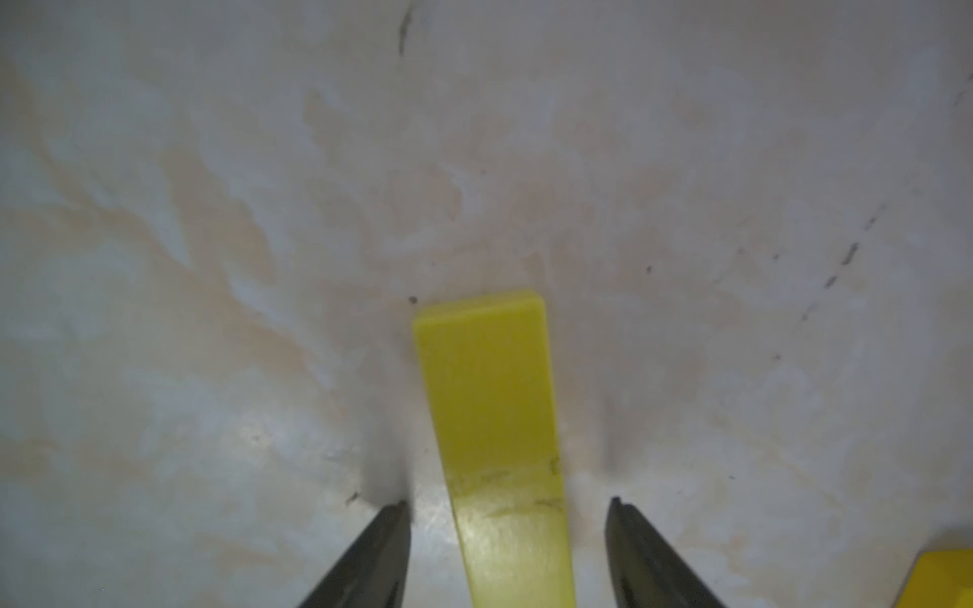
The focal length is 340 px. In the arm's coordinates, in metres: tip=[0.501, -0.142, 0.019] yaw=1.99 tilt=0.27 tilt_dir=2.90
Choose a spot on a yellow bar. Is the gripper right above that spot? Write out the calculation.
Yellow bar: pixel (489, 394)
Going straight down, the gripper lands at: (499, 515)
Offset right in the image ≈ -0.004 m
Offset up in the image ≈ 0.039 m
Image right, in the arm's axes = (cos(yaw), sin(yaw)) = (cos(1.99), sin(1.99)) = (-0.407, 0.913)
Image up, in the arm's axes = (-sin(yaw), cos(yaw)) = (-0.913, -0.407)
Move = offset right × image right + offset up × image up = -0.004 × (-0.407, 0.913) + 0.039 × (-0.913, -0.407) = (-0.034, -0.020) m
Goal = tip + move = (0.501, -0.142) + (-0.034, -0.020) = (0.467, -0.162) m
Distance to move = √((-0.034)² + (-0.020)²) = 0.039 m
Lined up (within 0.02 m)? 0.039 ≥ 0.02, so no
